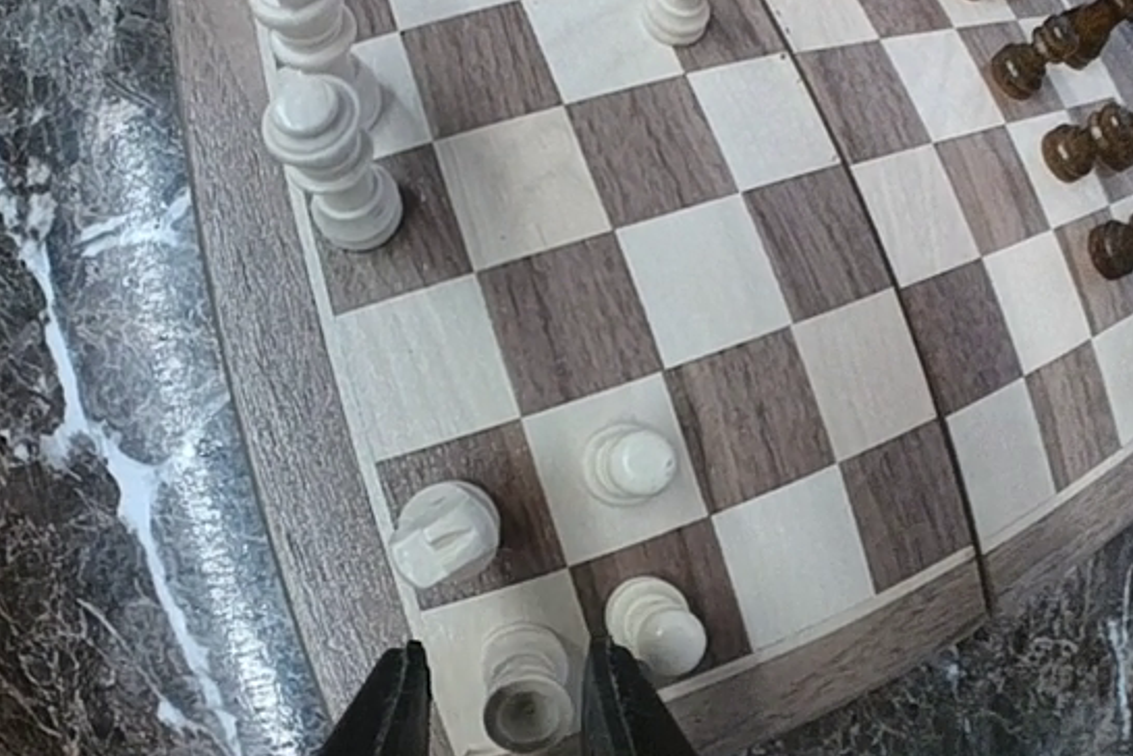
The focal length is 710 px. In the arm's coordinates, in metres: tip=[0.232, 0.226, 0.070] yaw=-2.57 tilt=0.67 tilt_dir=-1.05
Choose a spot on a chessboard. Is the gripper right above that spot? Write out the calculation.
Chessboard: pixel (783, 241)
Where the gripper would land: (504, 670)
Gap right in the image: about 0.061 m
Gap up in the image: about 0.077 m
Image right, in the arm's axes = (cos(yaw), sin(yaw)) = (cos(-2.57), sin(-2.57)) = (-0.841, -0.541)
Image up, in the arm's axes = (-sin(yaw), cos(yaw)) = (0.541, -0.841)
Move = gap right * image right + gap up * image up = 0.061 * (-0.841, -0.541) + 0.077 * (0.541, -0.841) = (-0.010, -0.098) m
Target = tip + move = (0.232, 0.226) + (-0.010, -0.098) = (0.222, 0.128) m
Distance to move = sqrt((-0.010)^2 + (-0.098)^2) = 0.099 m
Lined up (within 0.02 m)? 0.099 >= 0.02, so no
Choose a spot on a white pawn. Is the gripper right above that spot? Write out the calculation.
White pawn: pixel (318, 140)
Where the gripper would land: (504, 670)
Gap right in the image: about -0.027 m
Gap up in the image: about 0.078 m
Image right, in the arm's axes = (cos(yaw), sin(yaw)) = (cos(-2.57), sin(-2.57)) = (-0.841, -0.541)
Image up, in the arm's axes = (-sin(yaw), cos(yaw)) = (0.541, -0.841)
Move = gap right * image right + gap up * image up = -0.027 * (-0.841, -0.541) + 0.078 * (0.541, -0.841) = (0.065, -0.051) m
Target = tip + move = (0.232, 0.226) + (0.065, -0.051) = (0.297, 0.175) m
Distance to move = sqrt(0.065^2 + (-0.051)^2) = 0.083 m
Lined up (within 0.02 m)? 0.083 >= 0.02, so no
